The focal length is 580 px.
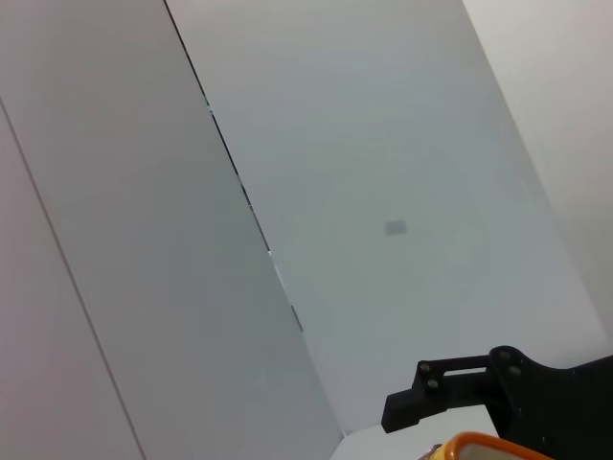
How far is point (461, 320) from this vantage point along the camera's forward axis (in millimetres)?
847

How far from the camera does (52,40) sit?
673mm

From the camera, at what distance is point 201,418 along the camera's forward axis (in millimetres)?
636

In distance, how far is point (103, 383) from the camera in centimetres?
53.6

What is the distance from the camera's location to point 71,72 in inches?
26.78

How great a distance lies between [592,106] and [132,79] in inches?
27.05

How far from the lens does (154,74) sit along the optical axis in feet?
2.790

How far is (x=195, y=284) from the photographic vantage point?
2.387ft

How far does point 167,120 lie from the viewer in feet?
2.720

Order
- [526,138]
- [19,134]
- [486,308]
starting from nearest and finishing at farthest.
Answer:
[19,134] → [486,308] → [526,138]

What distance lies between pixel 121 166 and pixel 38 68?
0.438 feet

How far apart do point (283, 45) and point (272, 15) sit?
0.050 metres

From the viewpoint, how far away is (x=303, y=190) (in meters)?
0.916

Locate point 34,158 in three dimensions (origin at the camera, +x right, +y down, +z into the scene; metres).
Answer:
(-0.259, -0.072, 0.575)

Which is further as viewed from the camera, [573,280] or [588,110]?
[588,110]

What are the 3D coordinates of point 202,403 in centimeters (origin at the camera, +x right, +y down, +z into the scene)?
(-10.8, 19.0, 64.8)

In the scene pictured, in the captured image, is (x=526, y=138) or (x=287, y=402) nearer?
(x=287, y=402)

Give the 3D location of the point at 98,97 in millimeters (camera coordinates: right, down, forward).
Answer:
(-243, -163, 707)

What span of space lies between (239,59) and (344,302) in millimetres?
422

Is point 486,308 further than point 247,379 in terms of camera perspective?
Yes

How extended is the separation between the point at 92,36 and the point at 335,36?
0.351m

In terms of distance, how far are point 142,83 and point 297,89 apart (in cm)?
23.8

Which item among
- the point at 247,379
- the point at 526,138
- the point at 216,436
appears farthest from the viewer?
the point at 526,138
